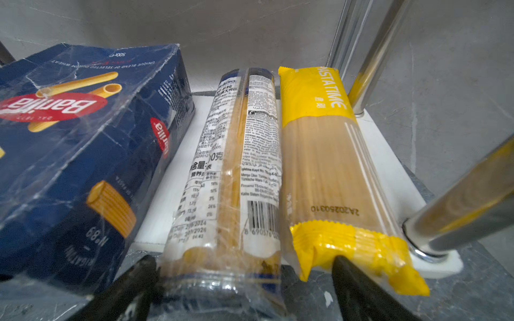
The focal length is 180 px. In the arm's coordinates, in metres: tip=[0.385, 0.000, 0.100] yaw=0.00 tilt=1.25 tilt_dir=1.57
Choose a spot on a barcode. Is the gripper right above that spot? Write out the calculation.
Barcode: pixel (262, 216)
Where the gripper would land: (243, 263)
Error right in the image ≈ 0.011 m
Error up in the image ≈ 0.023 m
Image right, in the arm's axes = (cos(yaw), sin(yaw)) = (cos(0.00), sin(0.00)) = (1.000, 0.000)
Image up, in the arm's axes = (-sin(yaw), cos(yaw)) = (0.000, 1.000)
Move = error right × image right + error up × image up = 0.011 × (1.000, 0.000) + 0.023 × (0.000, 1.000) = (0.011, 0.023) m
Goal = tip + move = (0.385, 0.000) + (0.011, 0.023) = (0.396, 0.023) m
Distance to move = √(0.011² + 0.023²) = 0.025 m
Lined up (within 0.02 m)? 0.025 ≥ 0.02, so no
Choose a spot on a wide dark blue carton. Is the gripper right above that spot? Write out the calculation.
Wide dark blue carton: pixel (77, 144)
Where the gripper would land: (243, 263)
Error right in the image ≈ -0.090 m
Error up in the image ≈ 0.045 m
Image right, in the arm's axes = (cos(yaw), sin(yaw)) = (cos(0.00), sin(0.00)) = (1.000, 0.000)
Image up, in the arm's axes = (-sin(yaw), cos(yaw)) = (0.000, 1.000)
Move = error right × image right + error up × image up = -0.090 × (1.000, 0.000) + 0.045 × (0.000, 1.000) = (-0.090, 0.045) m
Goal = tip + move = (0.385, 0.000) + (-0.090, 0.045) = (0.295, 0.045) m
Distance to move = √((-0.090)² + 0.045²) = 0.101 m
Lined up (within 0.02 m)? 0.101 ≥ 0.02, so no
